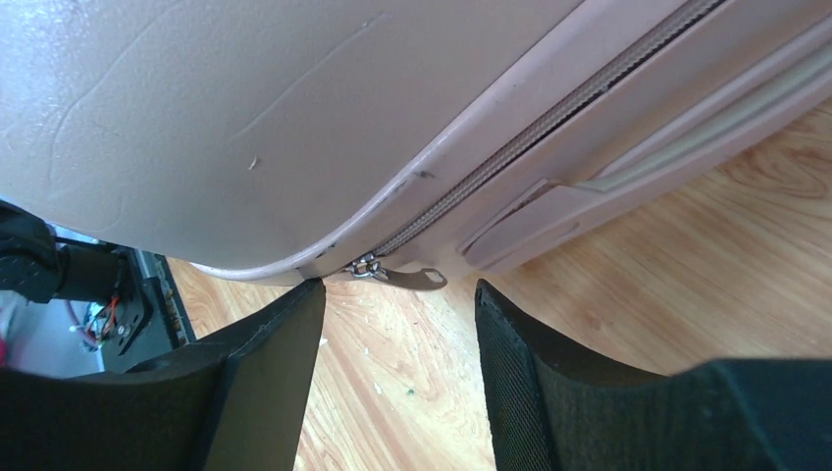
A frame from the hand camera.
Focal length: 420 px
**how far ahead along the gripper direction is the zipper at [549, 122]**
1.0 cm.

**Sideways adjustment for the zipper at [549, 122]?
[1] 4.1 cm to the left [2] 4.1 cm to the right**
2

